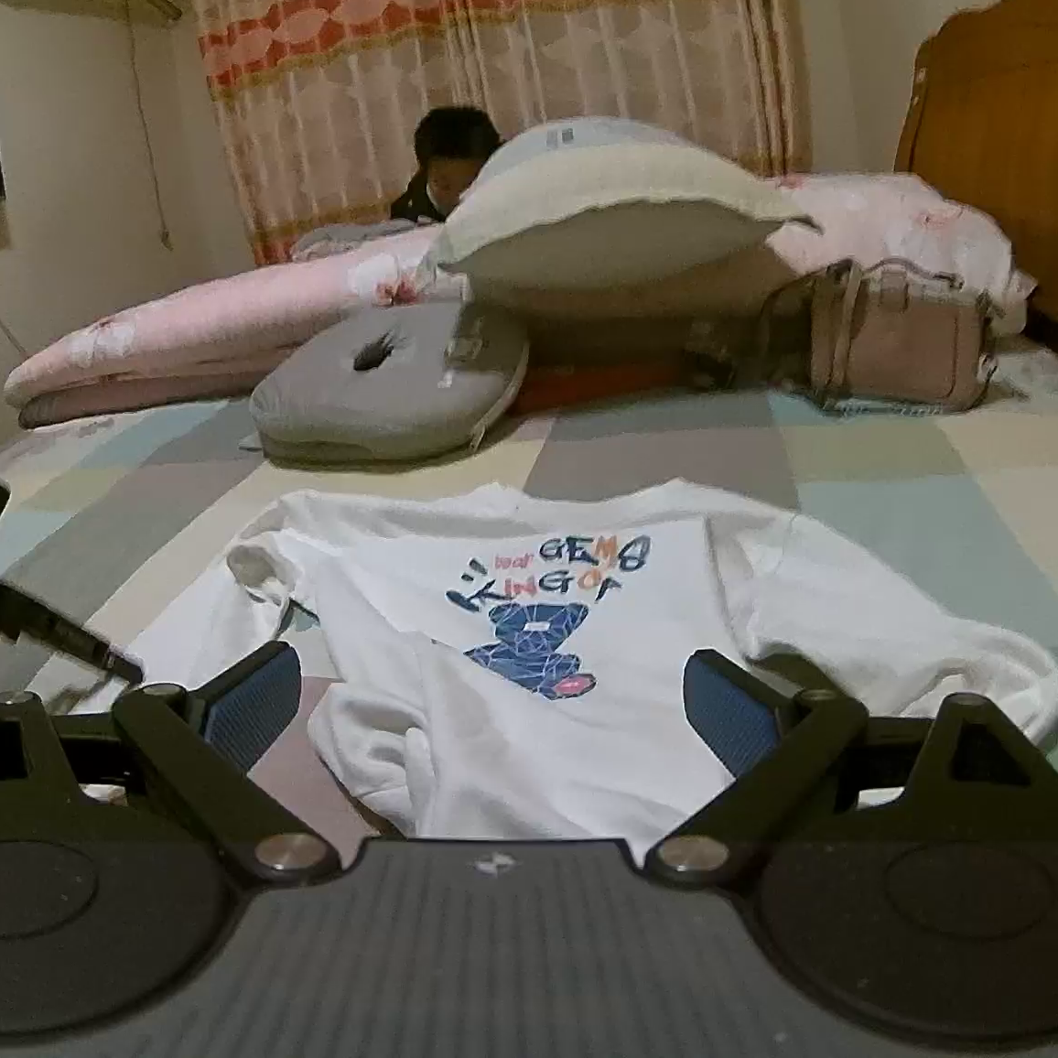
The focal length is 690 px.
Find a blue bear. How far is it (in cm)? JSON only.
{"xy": [530, 634], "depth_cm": 42.7}
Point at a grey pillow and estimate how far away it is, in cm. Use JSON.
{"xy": [398, 382], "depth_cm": 73.8}
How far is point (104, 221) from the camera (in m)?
2.108
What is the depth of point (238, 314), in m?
1.009
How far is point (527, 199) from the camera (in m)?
0.678
